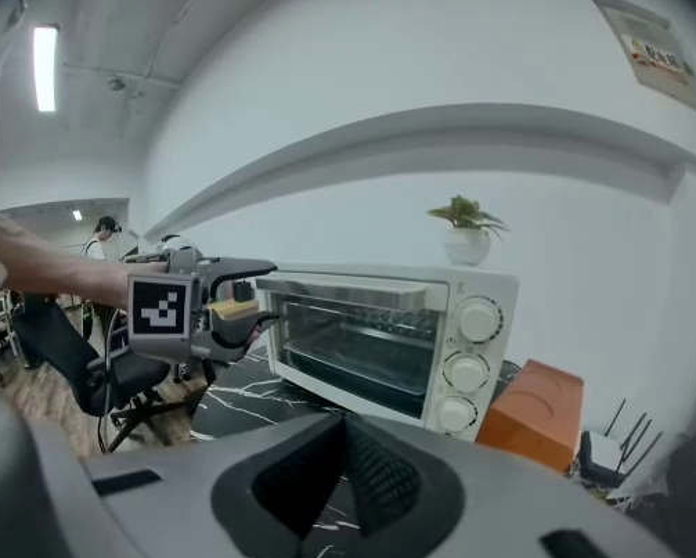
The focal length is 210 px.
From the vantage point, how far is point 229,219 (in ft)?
4.378

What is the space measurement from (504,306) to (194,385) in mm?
2054

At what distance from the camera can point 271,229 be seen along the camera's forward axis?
1122 mm

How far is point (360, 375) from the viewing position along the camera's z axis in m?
0.311

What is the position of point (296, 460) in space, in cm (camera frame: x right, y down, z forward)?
(-2.0, 6.7, 6.0)

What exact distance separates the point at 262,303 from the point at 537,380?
56.9 centimetres

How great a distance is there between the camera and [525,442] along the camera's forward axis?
0.574ft

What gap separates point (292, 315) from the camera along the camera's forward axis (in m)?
0.416

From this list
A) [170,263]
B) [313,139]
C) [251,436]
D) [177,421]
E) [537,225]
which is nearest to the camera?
[251,436]

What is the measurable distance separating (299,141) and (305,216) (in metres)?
0.336

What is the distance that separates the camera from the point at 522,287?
0.580 meters

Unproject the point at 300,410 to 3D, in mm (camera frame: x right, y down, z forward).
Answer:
(-89, 242, 336)

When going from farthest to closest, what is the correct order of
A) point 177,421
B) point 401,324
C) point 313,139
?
1. point 177,421
2. point 313,139
3. point 401,324

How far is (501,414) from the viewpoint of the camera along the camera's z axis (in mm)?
214

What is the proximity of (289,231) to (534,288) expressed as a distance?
1075 millimetres

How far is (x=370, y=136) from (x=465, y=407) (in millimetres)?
915

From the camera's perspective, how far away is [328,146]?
2.780 feet

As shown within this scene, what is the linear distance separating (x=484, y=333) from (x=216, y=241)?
173.5cm

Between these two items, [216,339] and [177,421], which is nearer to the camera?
[216,339]

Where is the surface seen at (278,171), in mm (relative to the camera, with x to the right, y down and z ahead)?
(-371, -594, 1069)

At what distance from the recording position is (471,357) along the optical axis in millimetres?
200

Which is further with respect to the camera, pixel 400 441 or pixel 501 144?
pixel 501 144

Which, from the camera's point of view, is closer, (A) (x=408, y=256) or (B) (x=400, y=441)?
(B) (x=400, y=441)
